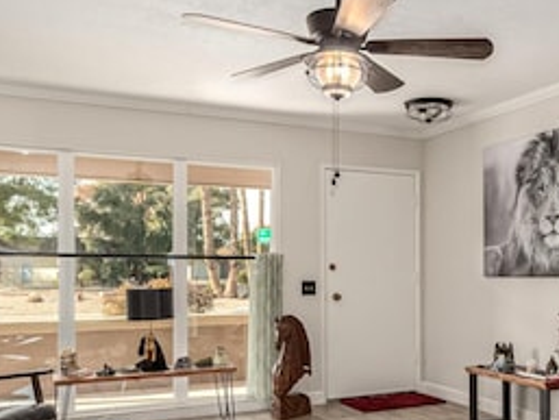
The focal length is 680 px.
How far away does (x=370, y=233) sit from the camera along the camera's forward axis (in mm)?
6346

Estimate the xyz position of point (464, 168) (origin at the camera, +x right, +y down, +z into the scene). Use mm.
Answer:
(1659, -366, 5957)

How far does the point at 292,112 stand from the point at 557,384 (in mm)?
3136

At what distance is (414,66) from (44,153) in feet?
9.55

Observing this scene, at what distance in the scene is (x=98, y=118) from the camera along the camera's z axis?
18.6 ft

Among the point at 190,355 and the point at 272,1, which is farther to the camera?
the point at 190,355

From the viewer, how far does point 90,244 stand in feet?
18.3

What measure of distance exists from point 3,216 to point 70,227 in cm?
46

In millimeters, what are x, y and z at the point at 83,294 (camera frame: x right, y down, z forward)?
(-1474, 670, 5483)

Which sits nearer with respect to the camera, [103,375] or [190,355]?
[103,375]

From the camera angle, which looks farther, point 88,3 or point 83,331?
point 83,331

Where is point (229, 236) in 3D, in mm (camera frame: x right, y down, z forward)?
(-401, 236, 5957)

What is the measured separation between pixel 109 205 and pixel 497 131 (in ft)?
10.4

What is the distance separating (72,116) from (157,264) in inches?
51.2

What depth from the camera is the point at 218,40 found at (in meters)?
4.14

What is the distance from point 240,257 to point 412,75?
219 cm

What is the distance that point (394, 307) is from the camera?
20.9ft

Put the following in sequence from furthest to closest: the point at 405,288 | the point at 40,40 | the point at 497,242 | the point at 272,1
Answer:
the point at 405,288 > the point at 497,242 > the point at 40,40 > the point at 272,1

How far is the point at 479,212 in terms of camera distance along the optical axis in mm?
5708

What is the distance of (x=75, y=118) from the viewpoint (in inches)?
221

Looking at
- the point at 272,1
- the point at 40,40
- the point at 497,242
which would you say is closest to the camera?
the point at 272,1

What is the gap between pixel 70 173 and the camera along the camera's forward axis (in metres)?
5.59

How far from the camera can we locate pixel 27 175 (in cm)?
552
